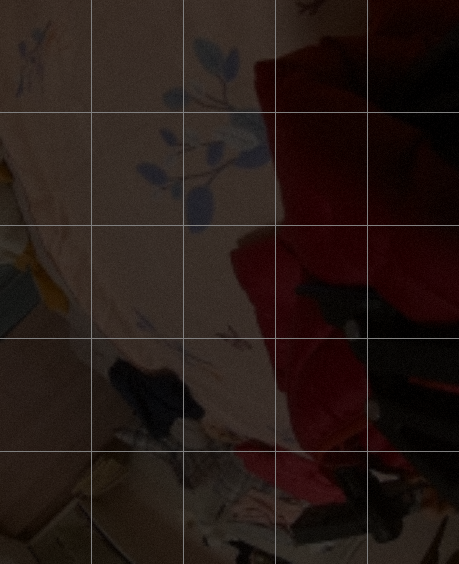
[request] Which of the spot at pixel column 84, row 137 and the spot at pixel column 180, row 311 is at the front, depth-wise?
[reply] the spot at pixel column 84, row 137
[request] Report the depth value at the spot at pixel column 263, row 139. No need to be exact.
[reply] 141 millimeters
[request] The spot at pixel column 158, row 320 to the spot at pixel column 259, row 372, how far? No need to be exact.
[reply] 213 millimeters
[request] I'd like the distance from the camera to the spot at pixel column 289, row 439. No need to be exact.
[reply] 558 millimeters
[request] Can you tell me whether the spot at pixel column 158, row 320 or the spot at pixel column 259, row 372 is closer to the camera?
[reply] the spot at pixel column 259, row 372
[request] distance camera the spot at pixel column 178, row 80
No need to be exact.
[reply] 140 millimeters
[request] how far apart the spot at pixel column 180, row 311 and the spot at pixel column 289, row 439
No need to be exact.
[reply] 449 millimeters
